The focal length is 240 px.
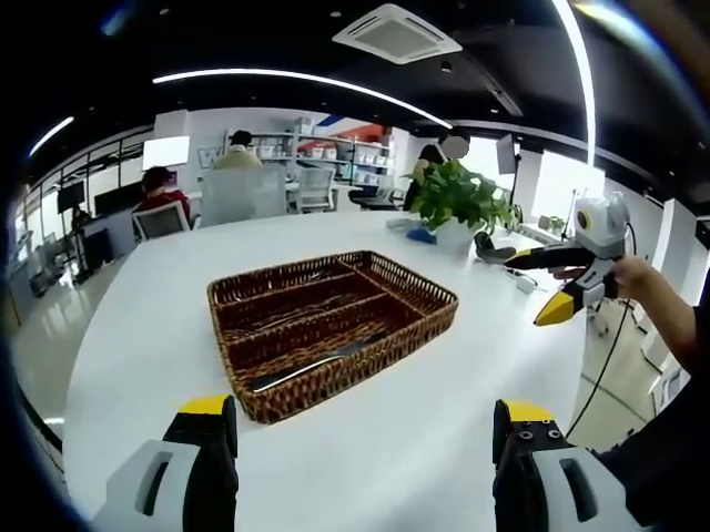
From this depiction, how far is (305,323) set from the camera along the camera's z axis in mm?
290

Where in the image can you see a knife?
(316, 364)

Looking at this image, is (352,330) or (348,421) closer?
(348,421)

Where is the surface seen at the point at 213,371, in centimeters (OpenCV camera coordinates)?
(-19.1, 10.6, 23.2)

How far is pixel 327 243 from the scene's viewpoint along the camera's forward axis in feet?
2.307

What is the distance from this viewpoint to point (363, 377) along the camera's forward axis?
0.262 meters

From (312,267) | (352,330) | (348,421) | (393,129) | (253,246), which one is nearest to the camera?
(348,421)

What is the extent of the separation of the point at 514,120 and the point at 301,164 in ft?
14.188

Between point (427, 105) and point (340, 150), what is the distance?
6.970 feet

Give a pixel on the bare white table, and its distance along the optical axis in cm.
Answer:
(443, 378), 27.6 cm

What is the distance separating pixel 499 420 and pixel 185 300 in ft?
1.598

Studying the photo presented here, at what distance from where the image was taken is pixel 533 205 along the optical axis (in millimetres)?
3503

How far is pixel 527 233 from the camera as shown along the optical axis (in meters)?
2.474

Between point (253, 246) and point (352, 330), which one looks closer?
point (352, 330)

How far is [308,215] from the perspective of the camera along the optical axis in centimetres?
106.0

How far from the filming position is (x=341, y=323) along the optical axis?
0.326 metres

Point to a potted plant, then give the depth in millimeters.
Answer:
(460, 200), 651 millimeters

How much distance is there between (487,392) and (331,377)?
0.200m

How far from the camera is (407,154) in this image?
18.149 feet

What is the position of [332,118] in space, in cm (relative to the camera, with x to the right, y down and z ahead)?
(-76.0, -366.2, 406.9)

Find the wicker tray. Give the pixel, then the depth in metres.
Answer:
(432, 316), 0.313 metres
